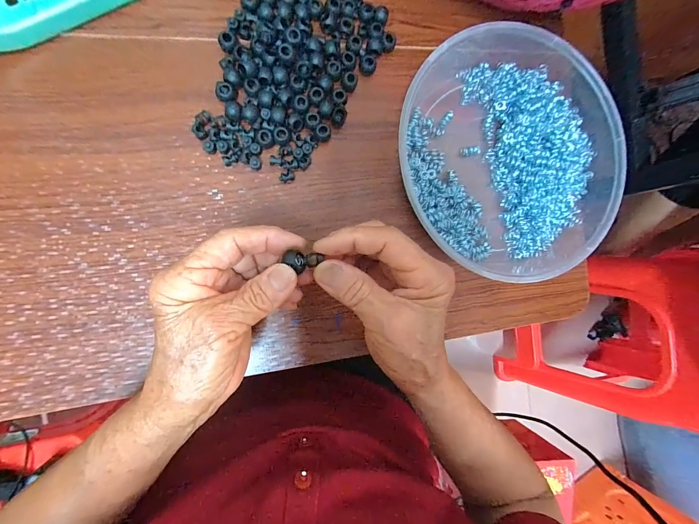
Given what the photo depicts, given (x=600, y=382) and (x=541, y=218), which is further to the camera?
(x=600, y=382)

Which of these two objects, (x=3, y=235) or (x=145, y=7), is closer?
(x=3, y=235)

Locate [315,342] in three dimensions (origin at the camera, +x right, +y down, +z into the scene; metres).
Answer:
(-0.031, 0.073, 0.276)

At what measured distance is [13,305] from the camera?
0.228 meters

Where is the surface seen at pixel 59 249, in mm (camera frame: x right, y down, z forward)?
(-224, -9, 236)

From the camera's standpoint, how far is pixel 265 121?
260 mm

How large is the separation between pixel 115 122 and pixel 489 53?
34.1cm

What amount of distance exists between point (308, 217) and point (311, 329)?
10.1cm

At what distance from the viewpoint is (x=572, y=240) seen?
30.1 centimetres

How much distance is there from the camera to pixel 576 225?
30.7cm

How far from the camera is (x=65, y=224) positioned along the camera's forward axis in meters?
0.237

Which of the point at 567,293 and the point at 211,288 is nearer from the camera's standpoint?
the point at 211,288

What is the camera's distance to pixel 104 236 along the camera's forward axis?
24.1 cm

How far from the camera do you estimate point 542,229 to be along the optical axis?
0.305 m

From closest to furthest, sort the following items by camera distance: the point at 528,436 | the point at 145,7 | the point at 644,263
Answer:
the point at 145,7
the point at 644,263
the point at 528,436

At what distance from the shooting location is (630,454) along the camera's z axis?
111.5 centimetres

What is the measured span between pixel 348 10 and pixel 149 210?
24.9 cm

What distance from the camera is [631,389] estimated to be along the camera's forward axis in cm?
68.0

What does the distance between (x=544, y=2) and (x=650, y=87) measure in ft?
0.831

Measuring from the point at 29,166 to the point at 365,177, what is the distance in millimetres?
262

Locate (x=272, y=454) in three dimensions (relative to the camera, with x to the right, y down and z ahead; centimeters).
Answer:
(-6.3, 15.8, 25.0)

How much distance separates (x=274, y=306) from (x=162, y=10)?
26.9cm

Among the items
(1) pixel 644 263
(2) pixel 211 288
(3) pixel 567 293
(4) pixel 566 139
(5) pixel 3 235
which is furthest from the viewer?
(1) pixel 644 263
